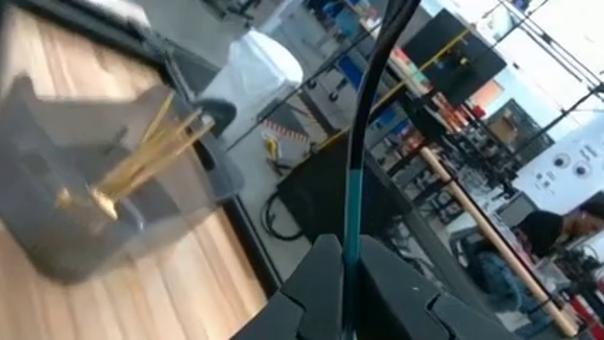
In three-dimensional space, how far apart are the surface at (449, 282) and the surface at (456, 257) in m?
0.22

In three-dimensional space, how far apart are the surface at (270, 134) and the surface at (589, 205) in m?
2.48

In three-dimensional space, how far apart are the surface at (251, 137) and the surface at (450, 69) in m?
1.35

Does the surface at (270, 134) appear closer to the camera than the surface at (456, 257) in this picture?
nope

